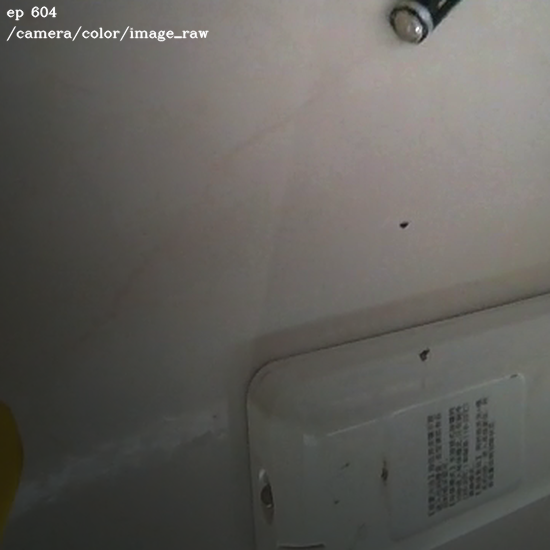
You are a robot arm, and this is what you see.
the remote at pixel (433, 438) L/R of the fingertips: right
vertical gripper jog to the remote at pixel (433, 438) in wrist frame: down: 4 centimeters
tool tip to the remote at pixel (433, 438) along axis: 3 centimeters
